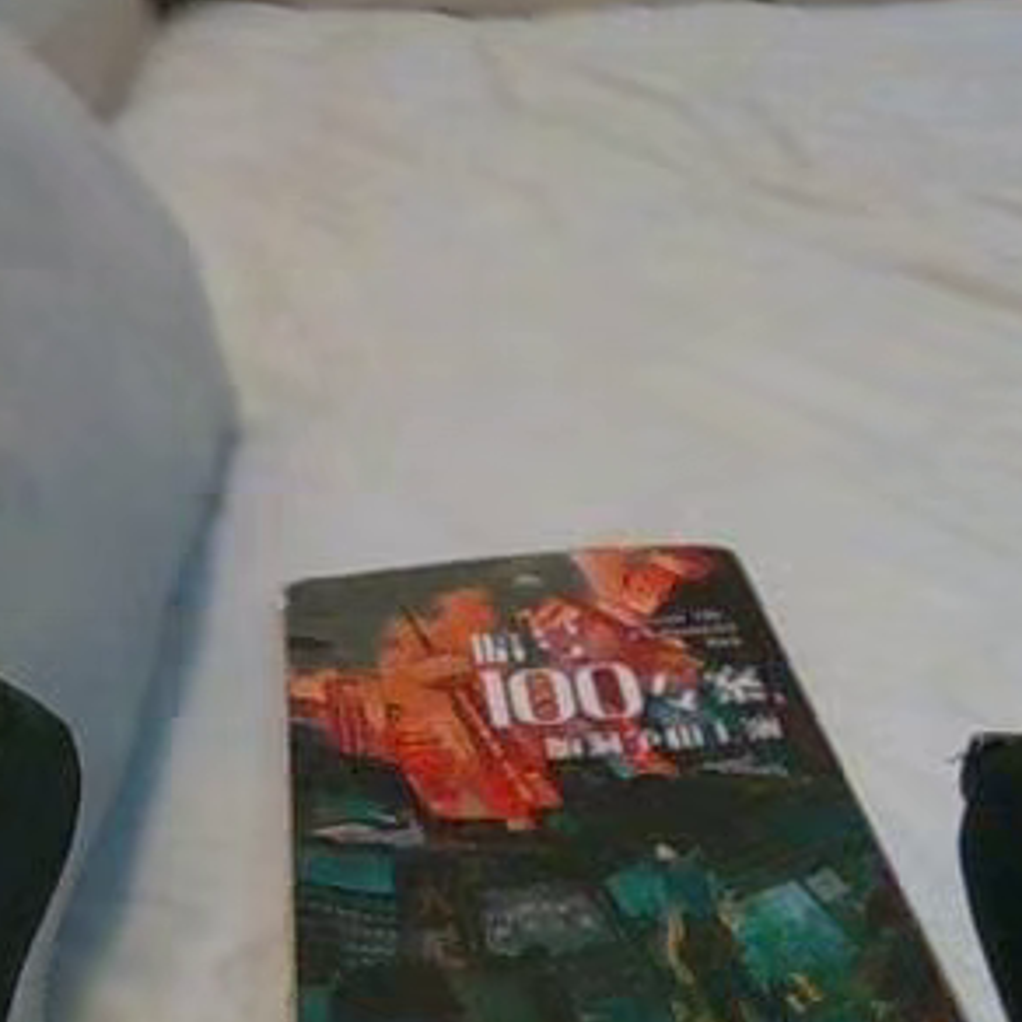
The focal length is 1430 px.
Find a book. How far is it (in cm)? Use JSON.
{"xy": [600, 908], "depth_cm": 33.6}
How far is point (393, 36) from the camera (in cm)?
100.8
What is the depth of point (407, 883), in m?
0.343
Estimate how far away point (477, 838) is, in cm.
35.4
